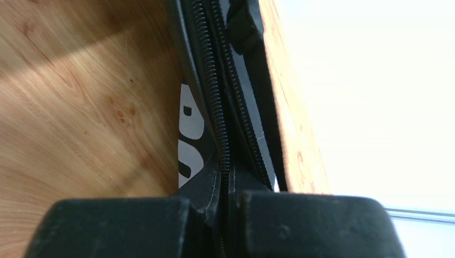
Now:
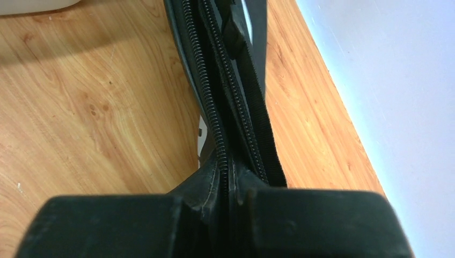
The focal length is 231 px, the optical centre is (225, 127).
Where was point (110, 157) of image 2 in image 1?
[147, 166]
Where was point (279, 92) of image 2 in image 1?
hidden
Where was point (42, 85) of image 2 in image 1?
[62, 95]
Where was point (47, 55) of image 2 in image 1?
[58, 51]
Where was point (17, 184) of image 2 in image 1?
hidden
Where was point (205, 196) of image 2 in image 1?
on the gripper
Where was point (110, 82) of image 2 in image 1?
[131, 80]
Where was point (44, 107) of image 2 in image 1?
[72, 124]
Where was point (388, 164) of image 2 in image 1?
[323, 123]
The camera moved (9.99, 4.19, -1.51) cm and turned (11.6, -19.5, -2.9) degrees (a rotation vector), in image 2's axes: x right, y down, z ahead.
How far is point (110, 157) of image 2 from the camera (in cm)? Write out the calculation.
Match in image 1: (147, 166)
Lens distortion: small
With the camera's turn undone = (147, 166) rotated by (-11.6, 19.5, 2.9) degrees = (224, 211)
Disparity in x = 224 − 110 = 114 px
Pixels from centre = 224 − 225 = -1 px
Depth = (focal length × move right − pixels from centre × move ahead) ÷ disparity = (231 × 9.99 − (-1) × (-1.51)) ÷ 114 = (2307.69 − 1.51) ÷ 114 = 2306.18 ÷ 114 = 20.2 cm
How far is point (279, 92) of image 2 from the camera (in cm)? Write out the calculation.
Match in image 1: hidden, so can't triangulate
Estimated depth ≈ 36.6 cm
